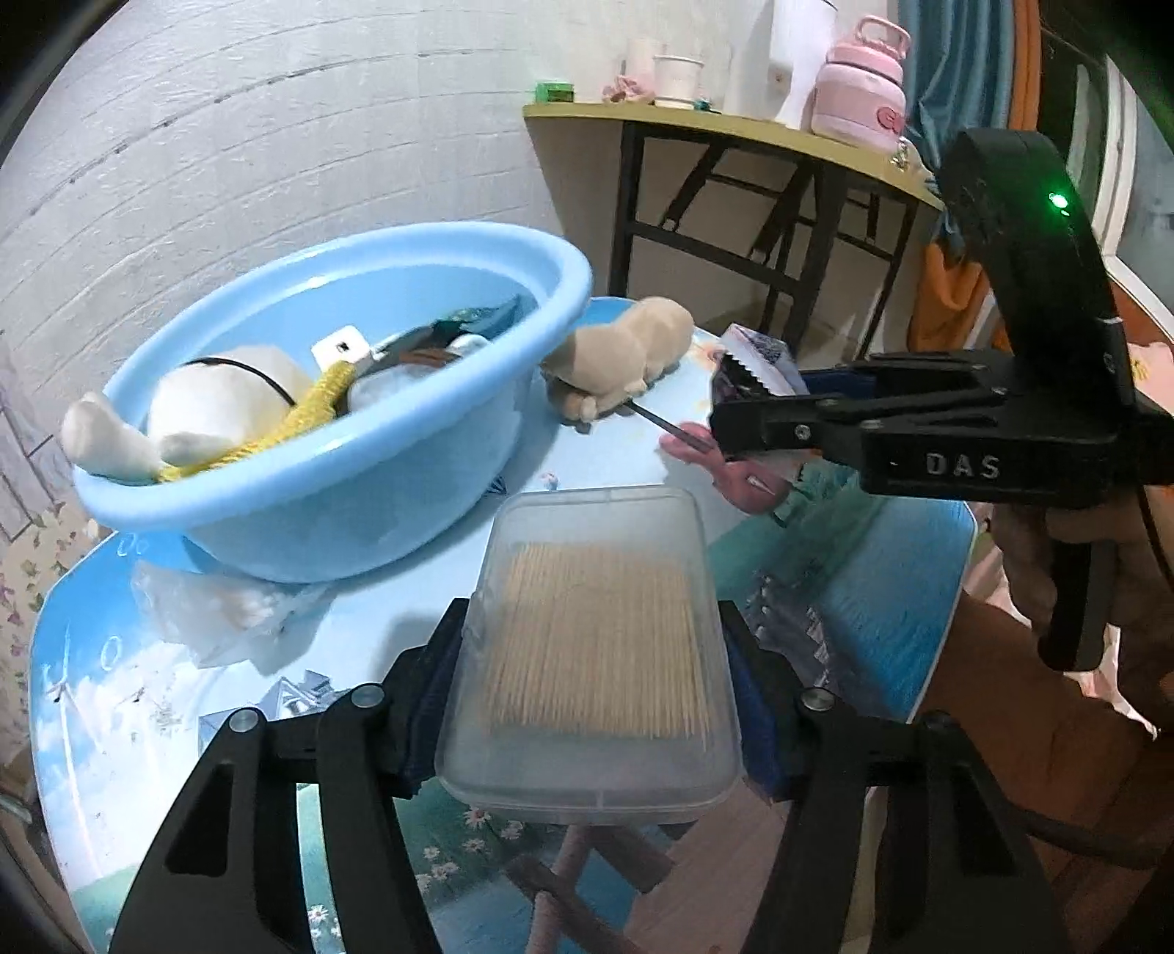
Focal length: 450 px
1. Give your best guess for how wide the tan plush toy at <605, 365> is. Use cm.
Maybe 4.2 centimeters.
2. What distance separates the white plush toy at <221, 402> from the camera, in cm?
The white plush toy at <221, 402> sits about 11.0 centimeters away.
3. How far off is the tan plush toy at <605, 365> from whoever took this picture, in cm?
I'd say 22.0 centimeters.
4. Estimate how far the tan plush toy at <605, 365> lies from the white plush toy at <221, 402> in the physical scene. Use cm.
They're about 17.3 centimeters apart.
